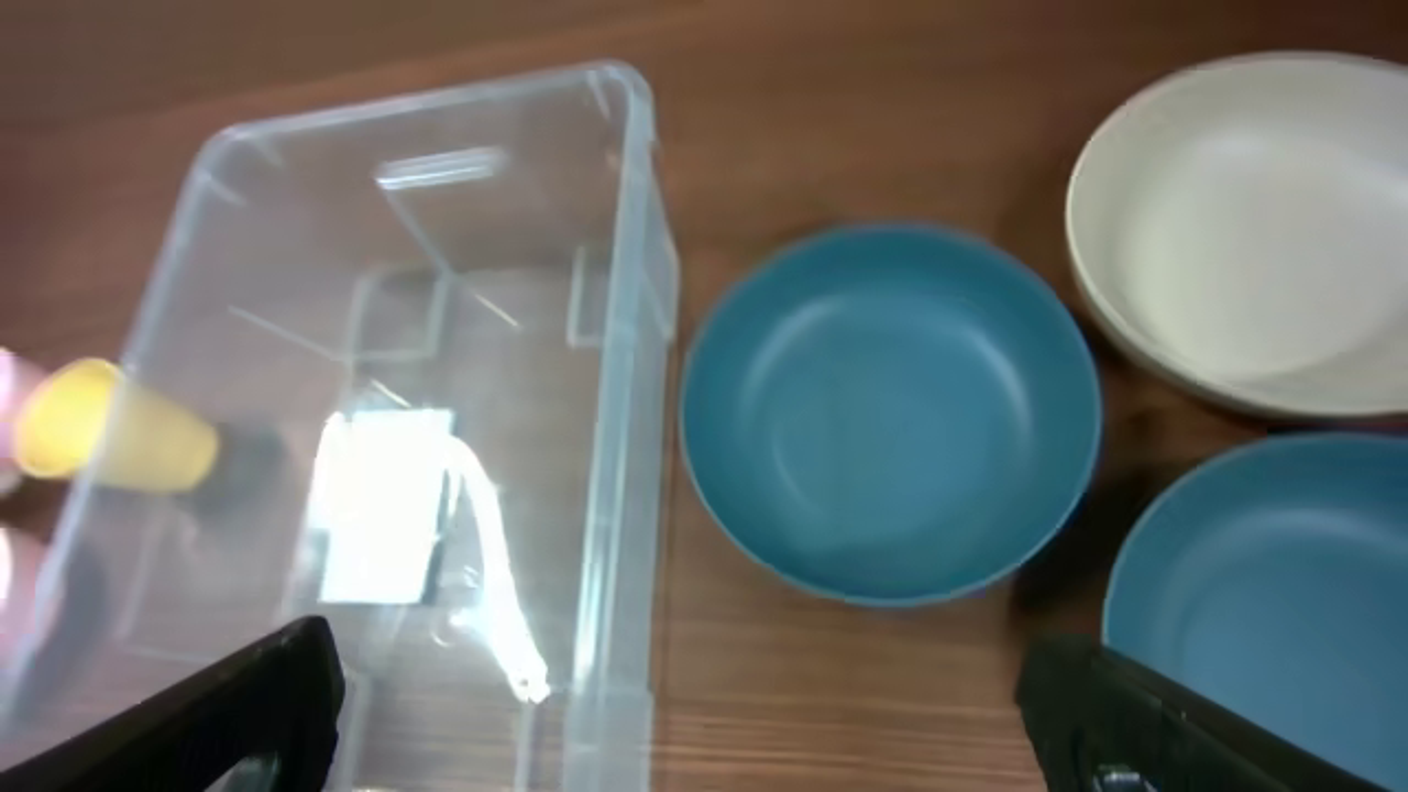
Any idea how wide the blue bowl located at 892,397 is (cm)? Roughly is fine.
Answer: I'd estimate 20 centimetres.
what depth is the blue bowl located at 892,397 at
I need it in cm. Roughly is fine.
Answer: Roughly 39 centimetres.
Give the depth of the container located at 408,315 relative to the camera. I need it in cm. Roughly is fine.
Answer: Close to 49 centimetres.
